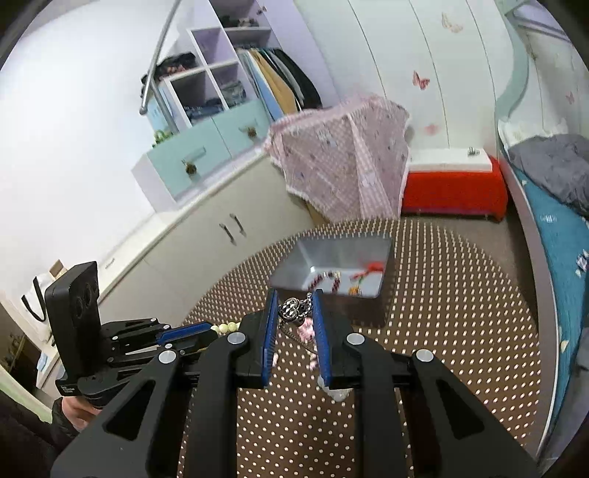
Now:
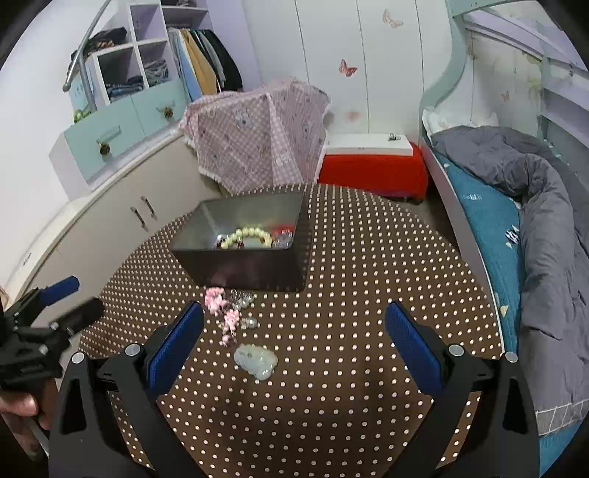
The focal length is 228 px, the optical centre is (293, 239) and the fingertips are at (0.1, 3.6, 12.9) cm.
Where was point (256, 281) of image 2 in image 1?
[344, 315]
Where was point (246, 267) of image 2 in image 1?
[336, 304]
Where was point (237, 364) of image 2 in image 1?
[319, 386]
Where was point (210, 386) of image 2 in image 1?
[292, 401]
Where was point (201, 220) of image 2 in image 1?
[296, 257]
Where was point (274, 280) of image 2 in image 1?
[359, 316]
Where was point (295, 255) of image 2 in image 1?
[380, 299]
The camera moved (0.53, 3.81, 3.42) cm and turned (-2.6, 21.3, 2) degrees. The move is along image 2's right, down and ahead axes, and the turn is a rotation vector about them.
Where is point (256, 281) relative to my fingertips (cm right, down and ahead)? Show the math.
Same point in image 1: (344, 315)
Lens distortion: too large to triangulate
Depth ≈ 23.7 cm
Right of the camera = (x - centre x) · depth / focal length = (256 - 293) · 23.7 / 228 = -3.8 cm
Down from the camera = (y - centre y) · depth / focal length = (281 - 239) · 23.7 / 228 = 4.4 cm
Offset = (right, down, depth) - fingertips = (-3.8, 4.4, 23.7) - (0.1, 3.6, 12.9) = (-3.9, 0.8, 10.8) cm
Would the fingertips close on that exact spot? no
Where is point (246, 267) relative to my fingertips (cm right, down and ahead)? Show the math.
Same point in image 1: (336, 304)
Lens distortion: too large to triangulate
Depth ≈ 22.2 cm
Right of the camera = (x - centre x) · depth / focal length = (246 - 293) · 22.2 / 228 = -4.6 cm
Down from the camera = (y - centre y) · depth / focal length = (267 - 239) · 22.2 / 228 = 2.7 cm
Offset = (right, down, depth) - fingertips = (-4.6, 2.7, 22.2) - (0.1, 3.6, 12.9) = (-4.7, -0.9, 9.3) cm
Would the fingertips close on that exact spot? no
